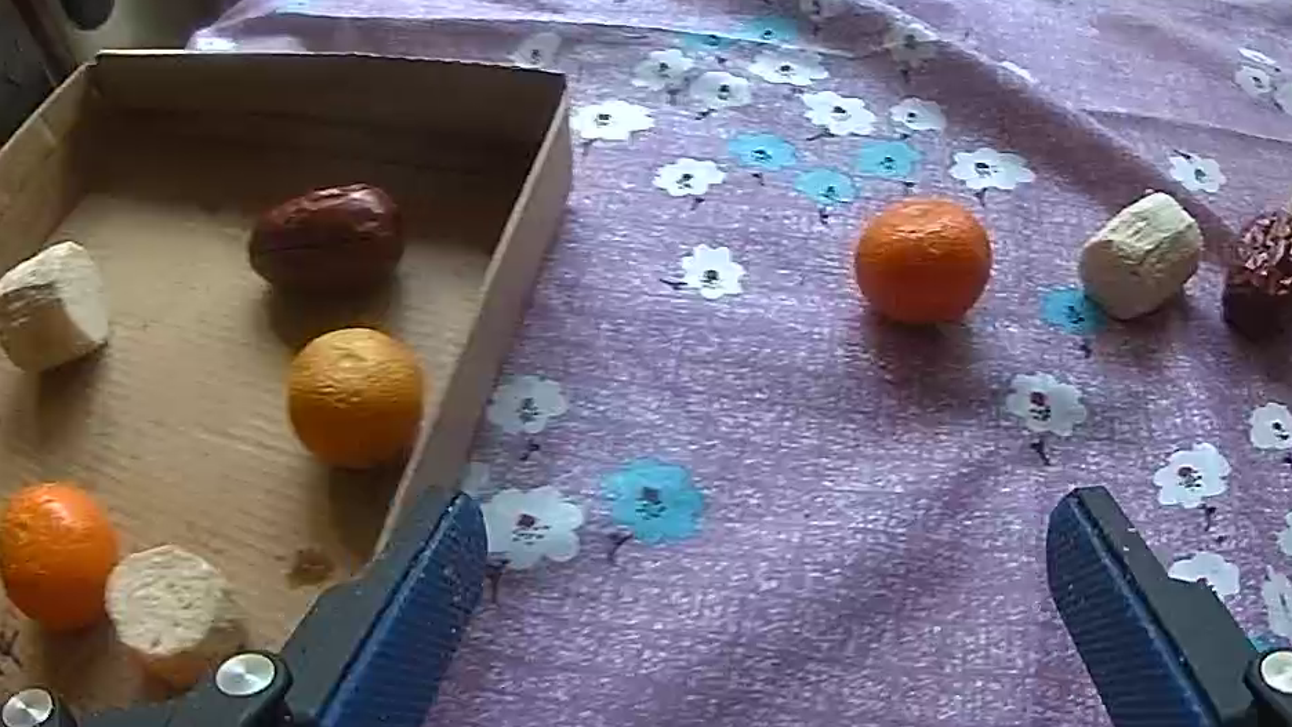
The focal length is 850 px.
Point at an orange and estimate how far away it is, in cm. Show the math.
Position in the image: (919, 254)
Edges: (853, 262), (991, 262)
Apparent span = 991 − 853 = 138 px
Real span ≈ 3.6 cm
Distance from the camera = focal length × real span / apparent span = 850 × 3.6 / 138 = 22.2 cm
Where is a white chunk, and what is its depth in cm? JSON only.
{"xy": [1142, 254], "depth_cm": 22.1}
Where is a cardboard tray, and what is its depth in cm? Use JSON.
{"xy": [152, 162], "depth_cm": 25.2}
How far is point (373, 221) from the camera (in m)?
0.208
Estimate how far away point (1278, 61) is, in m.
0.342
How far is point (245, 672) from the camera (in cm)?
6.9
